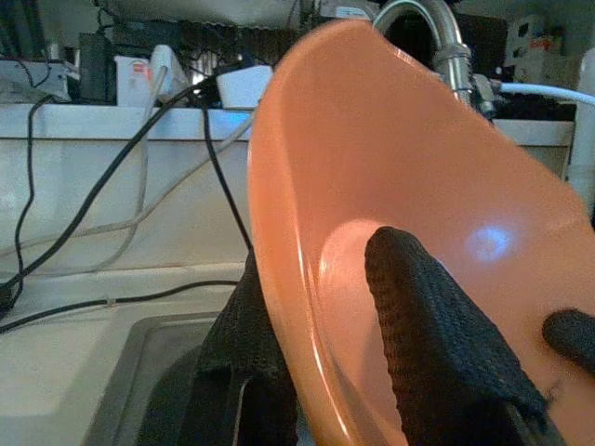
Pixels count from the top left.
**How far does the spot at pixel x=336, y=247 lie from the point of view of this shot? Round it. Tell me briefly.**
15 centimetres.

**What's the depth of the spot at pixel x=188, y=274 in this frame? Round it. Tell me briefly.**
Somewhere near 49 centimetres.

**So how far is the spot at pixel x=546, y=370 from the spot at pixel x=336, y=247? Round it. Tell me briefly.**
~10 centimetres

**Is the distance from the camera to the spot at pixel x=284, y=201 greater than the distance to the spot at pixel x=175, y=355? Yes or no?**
No.

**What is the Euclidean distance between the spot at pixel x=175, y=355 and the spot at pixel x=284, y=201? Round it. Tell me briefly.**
About 36 centimetres apart.

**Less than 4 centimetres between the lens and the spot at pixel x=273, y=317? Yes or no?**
No.

